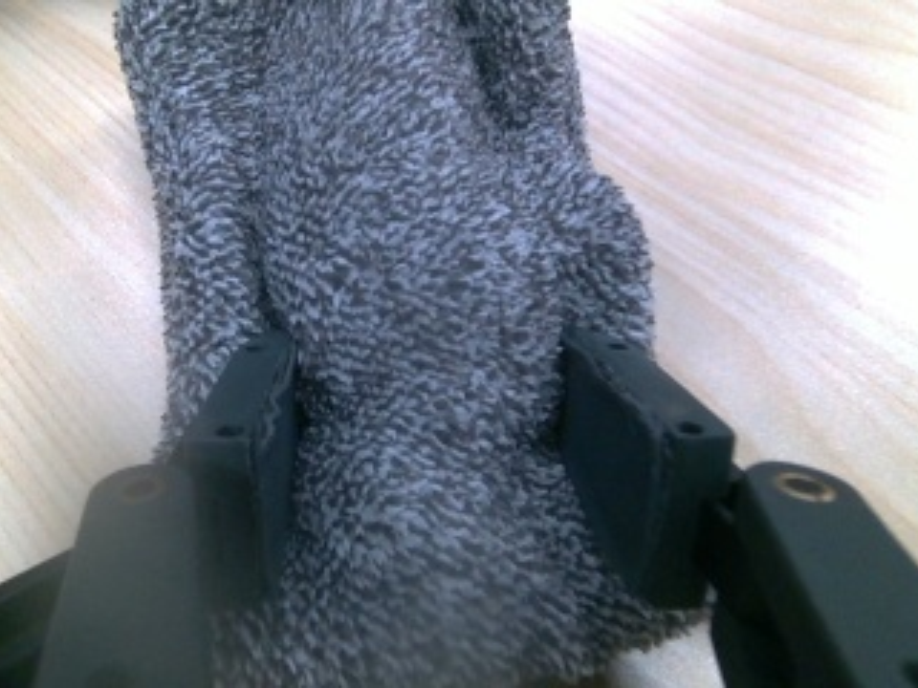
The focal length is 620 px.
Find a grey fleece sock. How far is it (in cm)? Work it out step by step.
Pixel: (394, 219)
Endpoints: (169, 357), (649, 311)
Size in the image = √((649 - 169)² + (357 - 311)²) = 482 px
Actual size ≈ 7.5 cm
Depth = focal length × actual size / size in the image = 620 × 7.5 / 482 = 9.6 cm
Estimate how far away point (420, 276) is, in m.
0.09
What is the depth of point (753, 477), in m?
0.07
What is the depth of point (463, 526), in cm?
8.2
